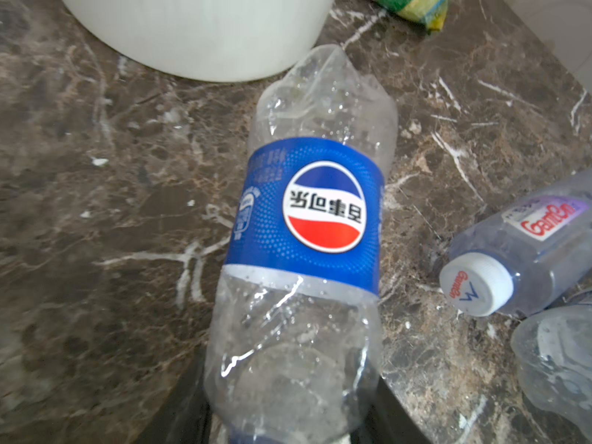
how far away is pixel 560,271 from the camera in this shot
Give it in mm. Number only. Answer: 148
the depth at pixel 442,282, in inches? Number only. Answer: 6.5
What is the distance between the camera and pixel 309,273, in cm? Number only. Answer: 6.8
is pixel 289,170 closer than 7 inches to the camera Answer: Yep
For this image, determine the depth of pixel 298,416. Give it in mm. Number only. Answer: 62
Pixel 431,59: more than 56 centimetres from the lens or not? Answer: Nope
